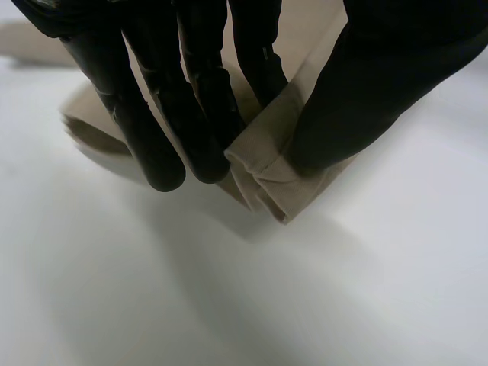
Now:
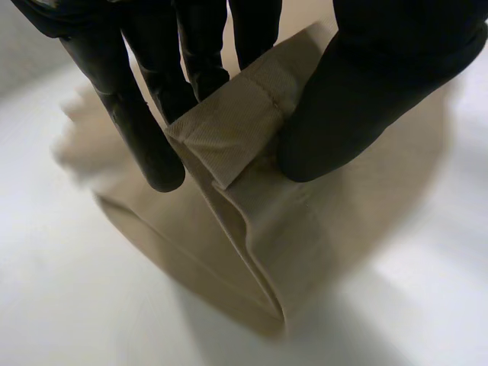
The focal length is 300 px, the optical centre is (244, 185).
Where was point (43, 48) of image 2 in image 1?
out of view
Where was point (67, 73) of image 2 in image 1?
out of view
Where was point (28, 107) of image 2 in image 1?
out of view
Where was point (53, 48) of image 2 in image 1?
out of view
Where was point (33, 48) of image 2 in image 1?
out of view
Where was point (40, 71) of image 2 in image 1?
out of view
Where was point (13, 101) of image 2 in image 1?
out of view
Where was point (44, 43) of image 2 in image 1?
out of view
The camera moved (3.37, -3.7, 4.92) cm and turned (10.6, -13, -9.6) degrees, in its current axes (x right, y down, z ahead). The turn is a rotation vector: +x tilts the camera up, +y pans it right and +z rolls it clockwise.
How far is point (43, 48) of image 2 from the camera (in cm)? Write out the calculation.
Match in image 1: out of view, so can't triangulate
Depth by eye ≈ 63.0 cm
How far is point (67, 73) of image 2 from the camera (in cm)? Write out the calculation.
Match in image 1: out of view, so can't triangulate
Depth by eye ≈ 61.3 cm
